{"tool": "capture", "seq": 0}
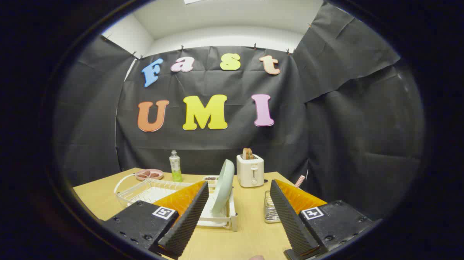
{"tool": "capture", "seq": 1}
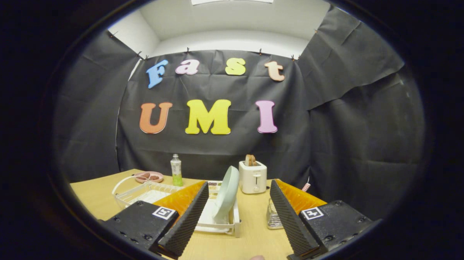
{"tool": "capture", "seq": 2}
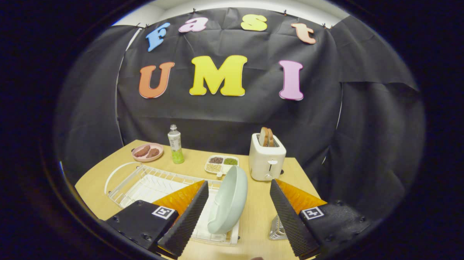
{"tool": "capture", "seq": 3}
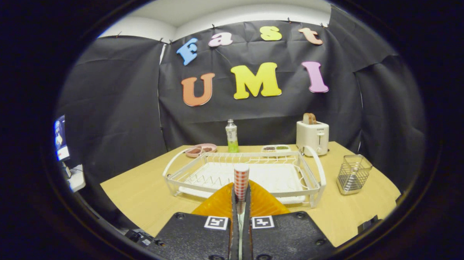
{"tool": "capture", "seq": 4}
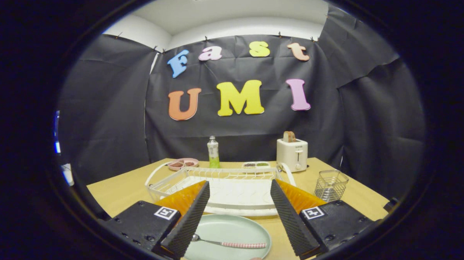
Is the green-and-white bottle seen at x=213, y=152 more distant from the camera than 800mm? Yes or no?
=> No
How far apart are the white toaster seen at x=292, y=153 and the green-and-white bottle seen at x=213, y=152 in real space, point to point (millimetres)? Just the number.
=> 394
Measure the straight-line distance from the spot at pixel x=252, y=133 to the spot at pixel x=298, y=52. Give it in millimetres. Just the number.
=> 995
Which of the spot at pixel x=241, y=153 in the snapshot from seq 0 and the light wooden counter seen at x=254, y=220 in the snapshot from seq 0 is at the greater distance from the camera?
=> spot at pixel x=241, y=153 in the snapshot from seq 0
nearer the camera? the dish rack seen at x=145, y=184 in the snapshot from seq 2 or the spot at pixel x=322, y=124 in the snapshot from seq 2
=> dish rack seen at x=145, y=184 in the snapshot from seq 2
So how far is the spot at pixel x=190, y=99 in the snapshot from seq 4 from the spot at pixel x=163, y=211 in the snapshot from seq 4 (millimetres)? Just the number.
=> 981
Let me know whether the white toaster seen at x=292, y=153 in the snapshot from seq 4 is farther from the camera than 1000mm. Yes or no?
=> No
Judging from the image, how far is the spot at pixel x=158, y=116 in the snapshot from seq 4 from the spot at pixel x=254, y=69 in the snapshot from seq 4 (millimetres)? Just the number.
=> 898
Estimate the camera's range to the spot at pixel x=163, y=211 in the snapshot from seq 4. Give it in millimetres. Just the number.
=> 63
